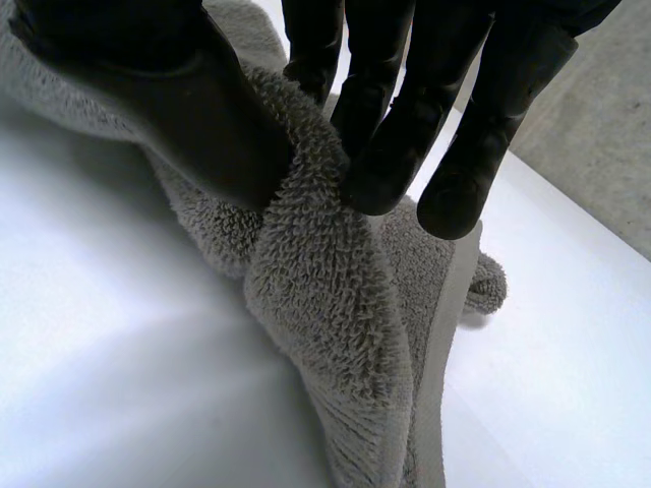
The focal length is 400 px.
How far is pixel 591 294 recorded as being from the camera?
0.450 m

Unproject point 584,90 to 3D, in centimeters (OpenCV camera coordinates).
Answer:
(40.3, -23.0, 60.9)

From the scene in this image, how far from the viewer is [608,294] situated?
0.465 m

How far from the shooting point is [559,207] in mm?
594

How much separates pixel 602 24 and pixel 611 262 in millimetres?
350

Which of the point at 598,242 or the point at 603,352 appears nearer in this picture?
the point at 603,352

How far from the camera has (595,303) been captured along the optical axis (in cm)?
43.9

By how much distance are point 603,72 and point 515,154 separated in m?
0.165

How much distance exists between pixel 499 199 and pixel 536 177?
170 mm

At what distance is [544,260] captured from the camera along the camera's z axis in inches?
18.21

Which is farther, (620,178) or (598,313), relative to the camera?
(620,178)

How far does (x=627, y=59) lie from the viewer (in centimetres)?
56.7

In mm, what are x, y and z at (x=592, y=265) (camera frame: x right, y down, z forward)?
(341, 32, 500)

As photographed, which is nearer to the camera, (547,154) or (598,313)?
(598,313)

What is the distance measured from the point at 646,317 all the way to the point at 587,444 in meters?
0.250

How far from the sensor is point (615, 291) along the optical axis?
0.475 metres

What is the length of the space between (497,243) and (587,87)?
13.78 inches

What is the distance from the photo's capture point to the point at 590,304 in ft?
1.418

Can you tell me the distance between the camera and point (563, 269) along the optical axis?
0.464 meters

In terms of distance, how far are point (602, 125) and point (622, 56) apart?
0.096 m

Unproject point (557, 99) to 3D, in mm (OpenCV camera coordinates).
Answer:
(378, -227, 636)
